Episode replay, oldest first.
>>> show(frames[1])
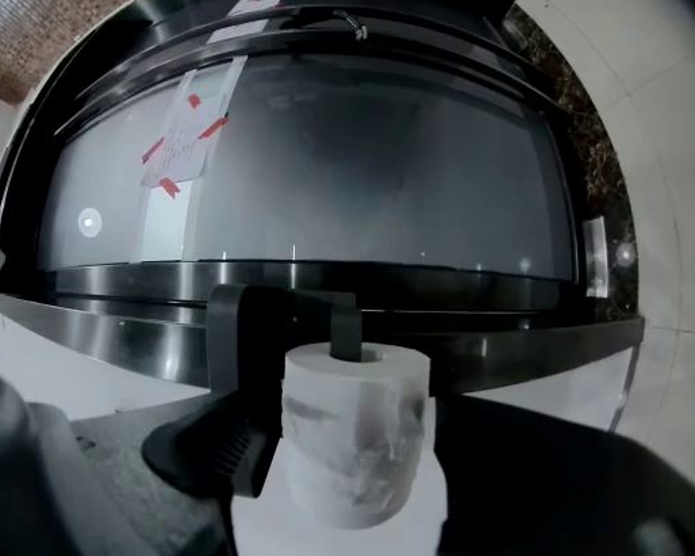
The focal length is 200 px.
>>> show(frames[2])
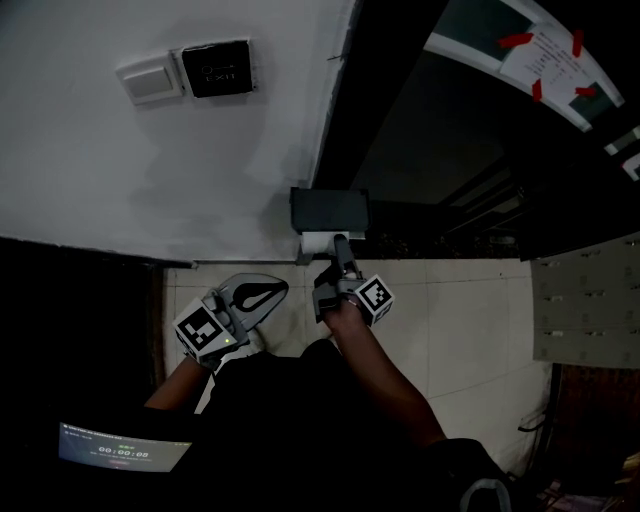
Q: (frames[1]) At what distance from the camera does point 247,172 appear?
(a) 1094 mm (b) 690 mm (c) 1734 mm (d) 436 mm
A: (d)
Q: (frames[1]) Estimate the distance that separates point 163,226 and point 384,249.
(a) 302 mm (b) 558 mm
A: (b)
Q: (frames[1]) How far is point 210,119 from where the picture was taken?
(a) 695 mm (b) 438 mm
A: (b)
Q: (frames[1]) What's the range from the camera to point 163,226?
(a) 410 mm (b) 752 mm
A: (a)
